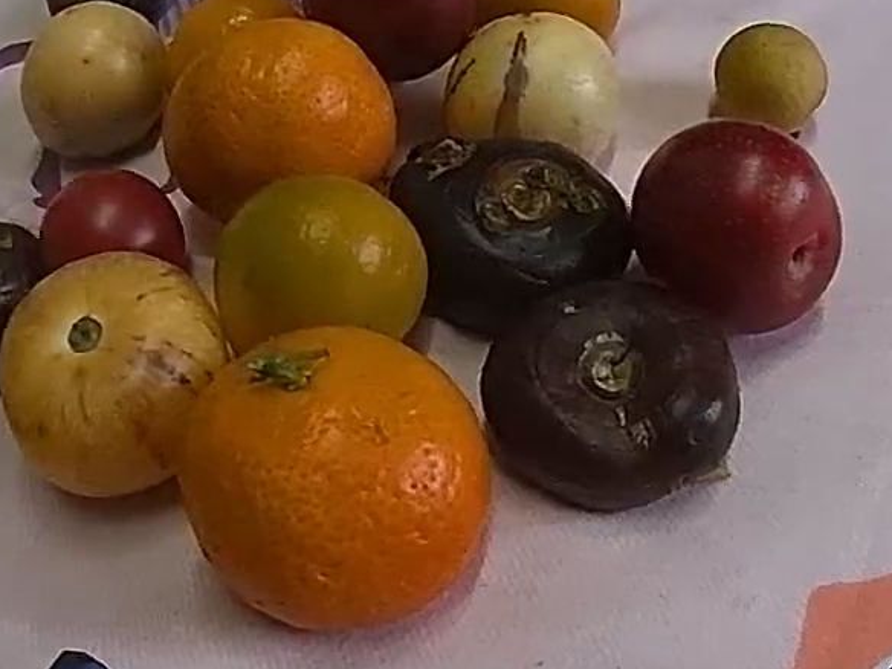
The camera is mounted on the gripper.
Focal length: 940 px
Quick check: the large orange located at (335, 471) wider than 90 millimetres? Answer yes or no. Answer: no
